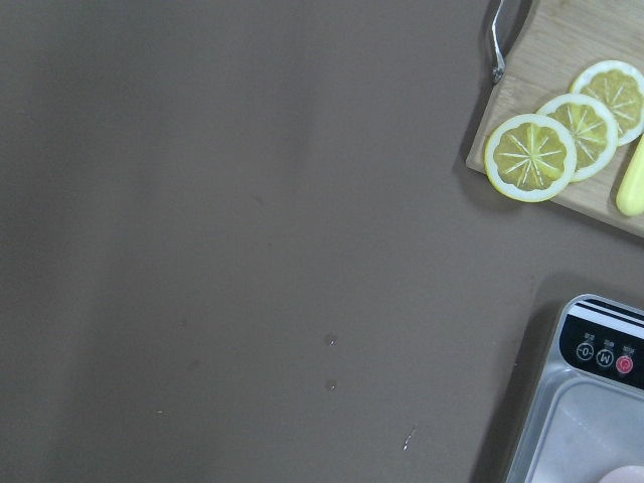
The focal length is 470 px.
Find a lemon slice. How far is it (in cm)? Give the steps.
Position in the image: (530, 153)
Opposite edges: (484, 157), (575, 157)
Size in the image = 575 − 484 = 91 px
Physical size ≈ 5.9 cm
Depth = focal length × physical size ÷ size in the image = 470 × 5.9 ÷ 91 = 30.5 cm
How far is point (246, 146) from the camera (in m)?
0.328
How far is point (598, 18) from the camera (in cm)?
31.9
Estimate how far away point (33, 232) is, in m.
0.323
